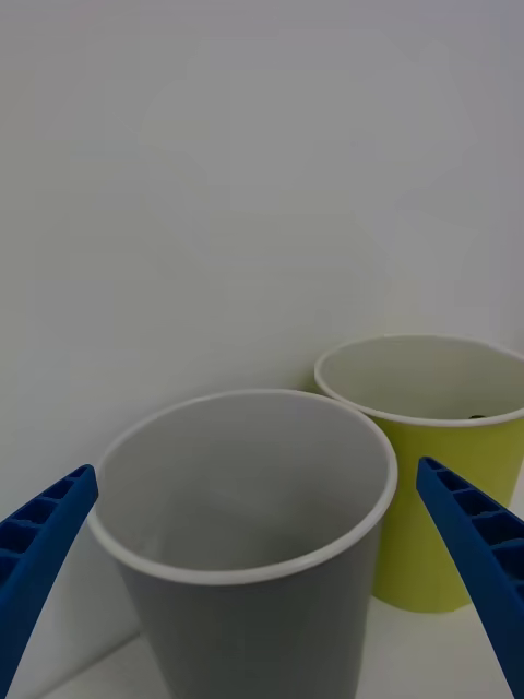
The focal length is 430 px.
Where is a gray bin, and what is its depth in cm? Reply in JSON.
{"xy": [246, 523], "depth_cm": 40.4}
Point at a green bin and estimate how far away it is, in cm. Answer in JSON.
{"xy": [421, 526], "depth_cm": 37.4}
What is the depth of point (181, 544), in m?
0.374
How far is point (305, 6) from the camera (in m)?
0.371
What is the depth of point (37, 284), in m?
0.303
